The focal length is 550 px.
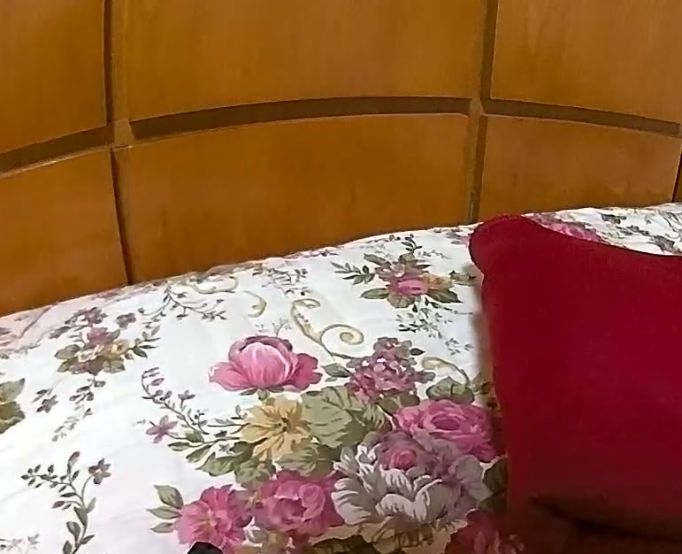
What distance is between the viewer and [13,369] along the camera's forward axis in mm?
364

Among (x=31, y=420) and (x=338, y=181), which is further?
(x=338, y=181)

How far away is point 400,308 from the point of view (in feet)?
1.336

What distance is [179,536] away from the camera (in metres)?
0.215

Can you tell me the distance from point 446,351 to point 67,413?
0.253 m

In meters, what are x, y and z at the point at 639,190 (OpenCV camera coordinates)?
(0.447, -0.153, 0.749)

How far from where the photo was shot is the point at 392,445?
265 mm

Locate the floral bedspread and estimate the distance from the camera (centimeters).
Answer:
(101, 445), 28.0 centimeters

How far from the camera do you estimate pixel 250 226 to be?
59.0cm

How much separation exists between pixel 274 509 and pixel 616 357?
0.171m

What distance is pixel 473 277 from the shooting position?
465 mm

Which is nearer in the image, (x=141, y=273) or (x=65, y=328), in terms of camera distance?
(x=65, y=328)

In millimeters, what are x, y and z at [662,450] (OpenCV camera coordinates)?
(121, 62, 173)

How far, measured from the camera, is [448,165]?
0.639 metres

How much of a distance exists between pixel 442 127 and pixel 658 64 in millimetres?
371

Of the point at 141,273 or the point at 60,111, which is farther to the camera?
the point at 141,273

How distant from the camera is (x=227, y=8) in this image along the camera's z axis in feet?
1.614

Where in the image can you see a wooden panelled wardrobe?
(277, 29)

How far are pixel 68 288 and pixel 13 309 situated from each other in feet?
0.229
